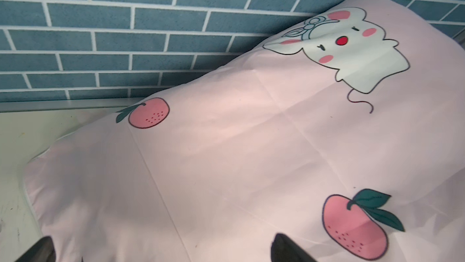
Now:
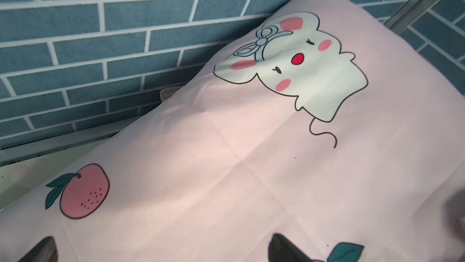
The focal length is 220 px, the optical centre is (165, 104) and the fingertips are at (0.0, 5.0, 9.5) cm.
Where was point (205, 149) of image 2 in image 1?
[251, 97]
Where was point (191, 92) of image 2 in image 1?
[241, 59]
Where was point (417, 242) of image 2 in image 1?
[450, 201]
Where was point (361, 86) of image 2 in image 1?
[402, 68]
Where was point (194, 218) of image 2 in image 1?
[237, 144]
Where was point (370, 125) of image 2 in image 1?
[407, 101]
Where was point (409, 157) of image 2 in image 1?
[445, 132]
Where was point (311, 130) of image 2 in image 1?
[348, 98]
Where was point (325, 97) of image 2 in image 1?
[366, 73]
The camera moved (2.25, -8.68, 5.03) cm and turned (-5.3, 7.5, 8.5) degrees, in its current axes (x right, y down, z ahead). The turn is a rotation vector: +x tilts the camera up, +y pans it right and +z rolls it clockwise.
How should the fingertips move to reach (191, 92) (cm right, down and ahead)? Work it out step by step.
Match in image 1: (241, 59)
Lens distortion: small
Corrected for the turn = (241, 59) rotated by (5.3, -7.5, -8.5) degrees = (203, 31)
Parallax in y = 31 - 92 = -61 px
Pixels from centre = 31 - 104 = -73 px
Depth = (focal length * move down - pixels from centre * move ahead) / parallax = (220 * (-8.68) - (-73) * 5.03) / (-61) = (-1909.6 - (-367.19)) / (-61) = -1542.41 / (-61) = 25.3 cm
Right of the camera = (x - centre x) * depth / focal length = (191 - 165) * 25.3 / 220 = 3.0 cm
Down from the camera = (y - centre y) * depth / focal length = (92 - 104) * 25.3 / 220 = -1.4 cm
From the fingertips = (right, down, depth) - fingertips = (3.0, -1.4, 25.3) - (0.0, 5.0, 9.5) = (3.0, -6.4, 15.8) cm
Is that point where the fingertips would close? no
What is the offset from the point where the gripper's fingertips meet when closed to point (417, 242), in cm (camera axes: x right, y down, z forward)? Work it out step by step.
Match in image 1: (450, 201)
Lens distortion: small
Corrected for the turn = (450, 201) rotated by (5.3, -7.5, -8.5) degrees = (386, 132)
Parallax in y = 132 - 242 = -110 px
Pixels from centre = 132 - 104 = 28 px
Depth = (focal length * move down - pixels from centre * move ahead) / parallax = (220 * (-8.68) - 28 * 5.03) / (-110) = (-1909.6 - 140.84) / (-110) = -2050.44 / (-110) = 18.6 cm
Right of the camera ≈ 21.4 cm
Down from the camera ≈ 10.9 cm
From the fingertips = (right, down, depth) - fingertips = (21.4, 10.9, 18.6) - (0.0, 5.0, 9.5) = (21.4, 5.9, 9.1) cm
Is that point where the fingertips would close? no
